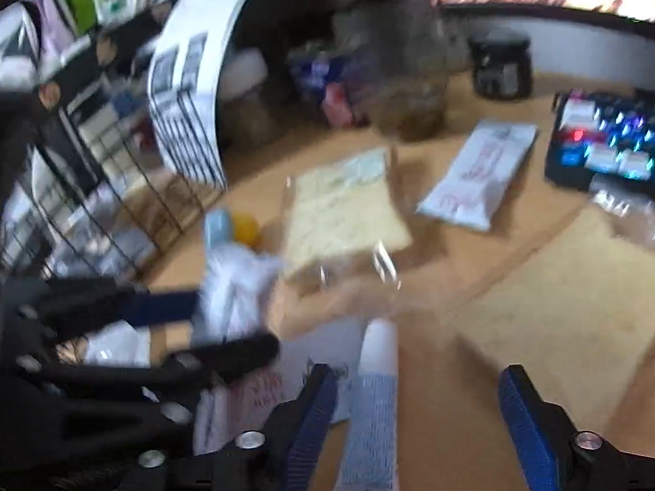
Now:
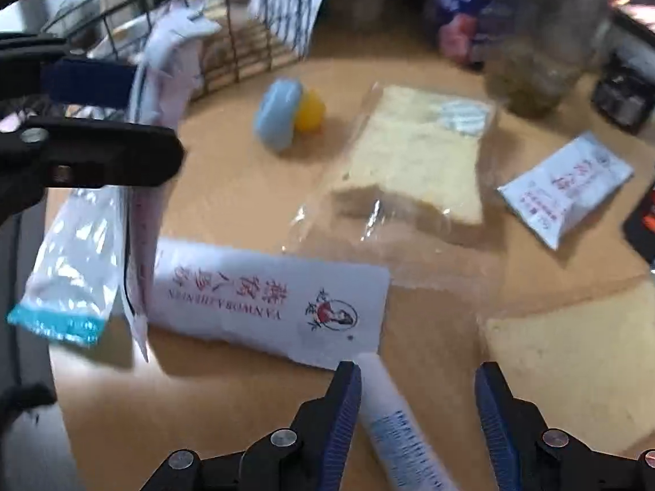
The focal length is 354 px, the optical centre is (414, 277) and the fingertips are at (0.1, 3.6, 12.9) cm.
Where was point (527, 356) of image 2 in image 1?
[499, 326]
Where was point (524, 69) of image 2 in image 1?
[399, 101]
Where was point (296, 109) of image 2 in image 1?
[232, 233]
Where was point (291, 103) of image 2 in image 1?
[226, 231]
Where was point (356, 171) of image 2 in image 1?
[297, 255]
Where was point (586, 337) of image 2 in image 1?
[550, 283]
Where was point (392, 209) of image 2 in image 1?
[335, 269]
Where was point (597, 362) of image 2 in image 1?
[571, 298]
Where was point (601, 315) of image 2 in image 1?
[556, 258]
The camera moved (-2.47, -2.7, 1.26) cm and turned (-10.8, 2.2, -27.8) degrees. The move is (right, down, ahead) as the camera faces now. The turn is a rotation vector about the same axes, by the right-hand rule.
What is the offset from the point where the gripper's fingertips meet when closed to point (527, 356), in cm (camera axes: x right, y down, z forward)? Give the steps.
In image 1: (499, 326)
Lens distortion: small
With the camera's turn undone = (499, 326) rotated by (10.8, -2.2, 27.8) degrees = (468, 291)
Shift in y = 291 - 356 = -65 px
Pixels from centre = 291 - 277 = 14 px
Depth = (focal length × move down - pixels from centre × move ahead) / shift = (354 × (-2.7) - 14 × 1.26) / (-65) = (-955.8 - 17.64) / (-65) = -973.44 / (-65) = 15.0 cm
Right of the camera ≈ 5.1 cm
Down from the camera ≈ 3.6 cm
From the fingertips = (right, down, depth) - fingertips = (5.1, 3.6, 15.0) - (0.1, 3.6, 12.9) = (5.0, 0.0, 2.1) cm
Would the fingertips close on that exact spot? no
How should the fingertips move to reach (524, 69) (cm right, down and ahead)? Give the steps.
In image 1: (399, 101)
Lens distortion: too large to triangulate
Depth ≈ 22.0 cm
Right of the camera ≈ 8.1 cm
Down from the camera ≈ -15.3 cm
From the fingertips = (right, down, depth) - fingertips = (8.1, -15.3, 22.0) - (0.1, 3.6, 12.9) = (8.0, -18.9, 9.1) cm
Would the fingertips close on that exact spot? no
